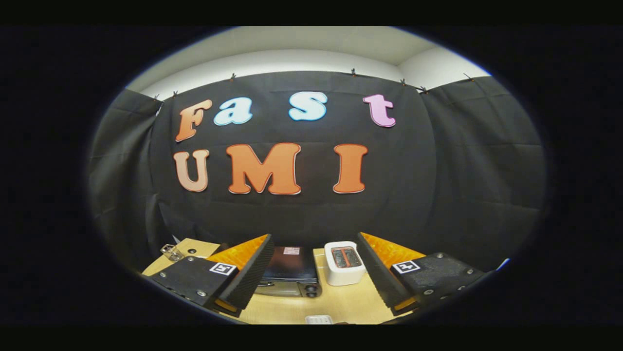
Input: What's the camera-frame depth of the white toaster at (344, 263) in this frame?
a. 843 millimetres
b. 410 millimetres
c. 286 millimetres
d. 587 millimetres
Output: b.
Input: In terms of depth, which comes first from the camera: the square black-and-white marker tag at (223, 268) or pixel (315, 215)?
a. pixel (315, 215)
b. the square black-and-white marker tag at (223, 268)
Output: b.
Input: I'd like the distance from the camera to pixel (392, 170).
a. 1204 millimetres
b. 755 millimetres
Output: b.
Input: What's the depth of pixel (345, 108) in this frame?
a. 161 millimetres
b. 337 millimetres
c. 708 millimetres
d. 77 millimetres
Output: c.
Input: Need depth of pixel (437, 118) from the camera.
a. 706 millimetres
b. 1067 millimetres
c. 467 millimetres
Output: a.
